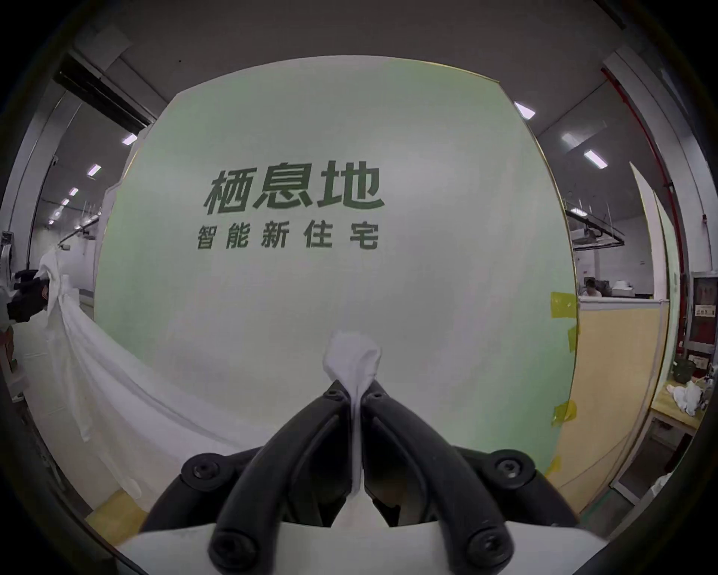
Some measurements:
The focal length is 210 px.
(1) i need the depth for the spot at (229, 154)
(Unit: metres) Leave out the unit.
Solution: 0.306
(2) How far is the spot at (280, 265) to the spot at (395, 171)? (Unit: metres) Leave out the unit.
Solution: 0.228
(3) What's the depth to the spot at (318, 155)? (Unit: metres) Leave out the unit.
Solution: 0.306
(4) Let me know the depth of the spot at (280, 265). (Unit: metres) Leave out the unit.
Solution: 0.280
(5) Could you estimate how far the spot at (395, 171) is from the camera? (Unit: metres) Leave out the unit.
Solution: 0.304
